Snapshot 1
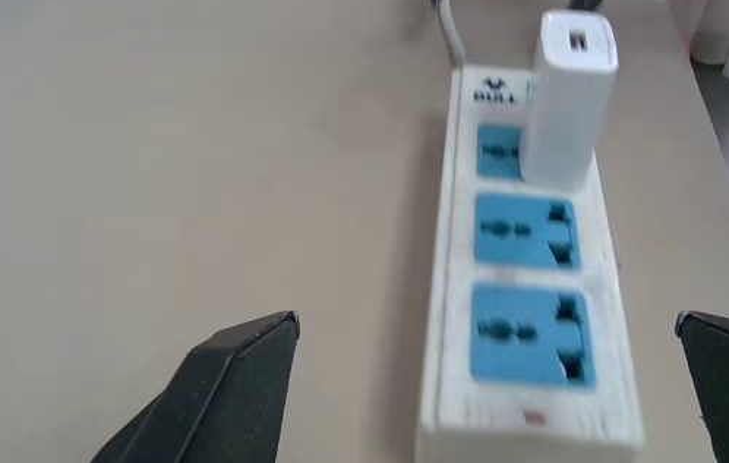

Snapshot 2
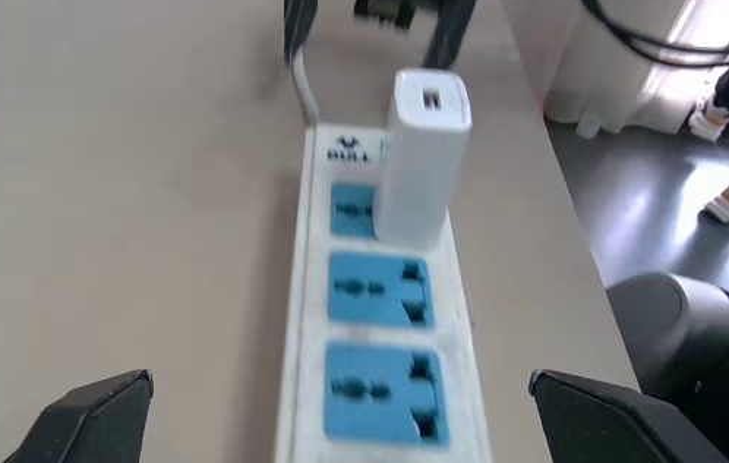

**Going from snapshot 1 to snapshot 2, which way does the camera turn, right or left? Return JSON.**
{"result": "right"}

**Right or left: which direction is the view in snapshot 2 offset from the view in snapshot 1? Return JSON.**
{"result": "right"}

